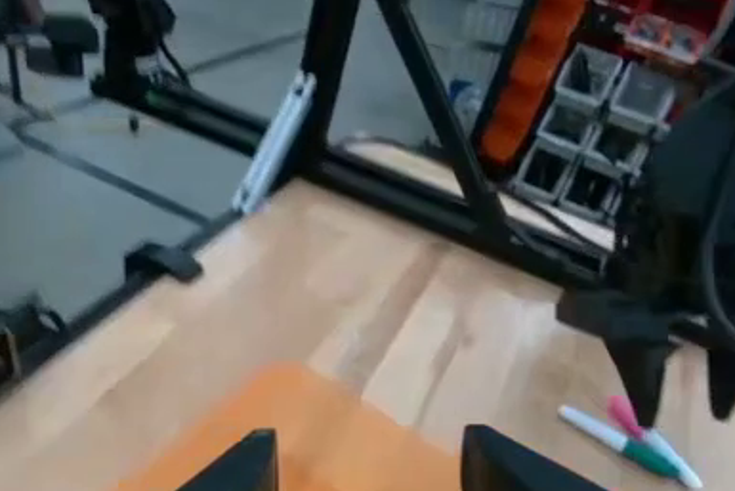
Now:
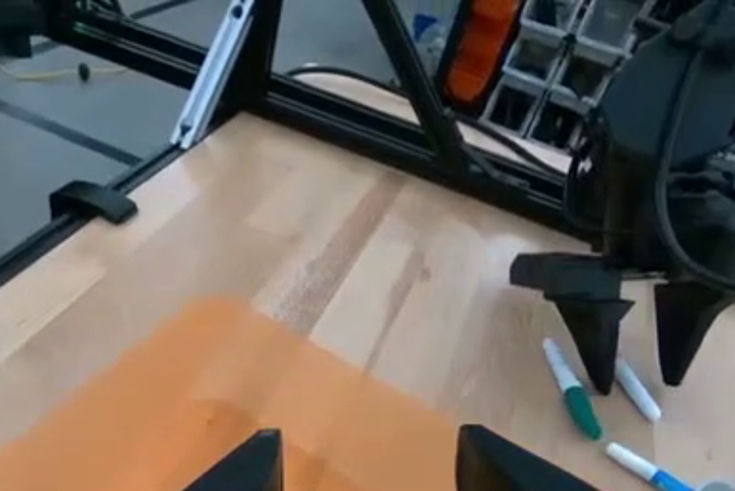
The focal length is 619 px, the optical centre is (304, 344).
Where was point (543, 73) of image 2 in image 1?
[576, 138]
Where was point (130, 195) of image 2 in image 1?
[196, 256]
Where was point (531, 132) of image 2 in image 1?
[565, 194]
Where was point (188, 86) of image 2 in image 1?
[250, 154]
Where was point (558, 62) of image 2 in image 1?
[592, 128]
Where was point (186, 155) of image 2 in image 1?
[247, 220]
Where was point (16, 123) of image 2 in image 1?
[68, 169]
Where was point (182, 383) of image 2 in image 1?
hidden
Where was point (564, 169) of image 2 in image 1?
[601, 238]
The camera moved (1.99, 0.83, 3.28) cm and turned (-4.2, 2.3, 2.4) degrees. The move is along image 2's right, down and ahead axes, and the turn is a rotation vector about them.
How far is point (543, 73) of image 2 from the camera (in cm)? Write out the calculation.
Match in image 1: (576, 138)
Lens distortion: small
Without the rotation = (576, 138) rotated by (4.2, -2.3, -2.4) degrees = (544, 79)
Disparity in y = 79 − 73 = 6 px, too small to triangulate
Depth ≈ 200.5 cm
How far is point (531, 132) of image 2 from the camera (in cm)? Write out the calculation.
Match in image 1: (565, 194)
Lens distortion: small
Without the rotation = (565, 194) rotated by (4.2, -2.3, -2.4) degrees = (534, 137)
Disparity in y = 137 − 132 = 5 px, too small to triangulate
Depth ≈ 209.7 cm
